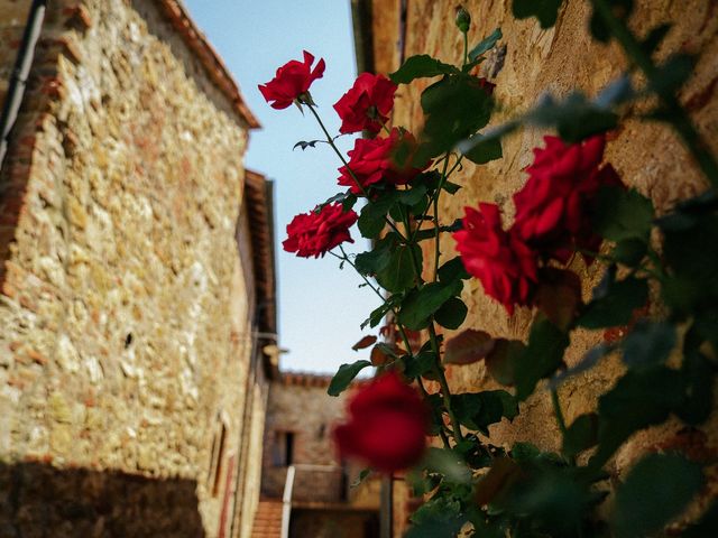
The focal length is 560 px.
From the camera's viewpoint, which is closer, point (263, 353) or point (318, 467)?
point (263, 353)

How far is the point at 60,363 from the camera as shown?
3.01 metres

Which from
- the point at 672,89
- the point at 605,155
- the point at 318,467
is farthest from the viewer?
the point at 318,467

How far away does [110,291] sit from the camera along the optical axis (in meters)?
3.64

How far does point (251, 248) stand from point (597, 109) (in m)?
8.79

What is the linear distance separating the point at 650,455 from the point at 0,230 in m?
2.93

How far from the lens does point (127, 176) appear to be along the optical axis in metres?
3.93

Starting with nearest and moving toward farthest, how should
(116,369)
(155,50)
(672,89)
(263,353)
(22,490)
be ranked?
(672,89)
(22,490)
(116,369)
(155,50)
(263,353)

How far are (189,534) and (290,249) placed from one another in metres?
5.08

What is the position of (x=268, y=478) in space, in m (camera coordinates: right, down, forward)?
(-2.43, 5.64, 15.05)

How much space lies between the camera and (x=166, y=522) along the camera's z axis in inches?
183

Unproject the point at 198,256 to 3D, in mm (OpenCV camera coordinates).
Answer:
(-1559, -125, 5406)

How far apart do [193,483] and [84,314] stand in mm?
2798

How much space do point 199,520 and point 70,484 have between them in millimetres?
2921

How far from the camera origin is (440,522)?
752 mm

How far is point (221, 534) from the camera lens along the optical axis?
7.29m

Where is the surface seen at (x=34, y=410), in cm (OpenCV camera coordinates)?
(-162, 71, 278)

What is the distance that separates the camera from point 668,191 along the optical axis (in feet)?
2.47

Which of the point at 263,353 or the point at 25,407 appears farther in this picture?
the point at 263,353

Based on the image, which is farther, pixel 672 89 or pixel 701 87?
pixel 701 87

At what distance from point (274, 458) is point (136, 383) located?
12.1 meters

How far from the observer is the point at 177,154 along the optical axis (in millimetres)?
4910

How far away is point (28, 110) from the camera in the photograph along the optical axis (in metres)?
2.93
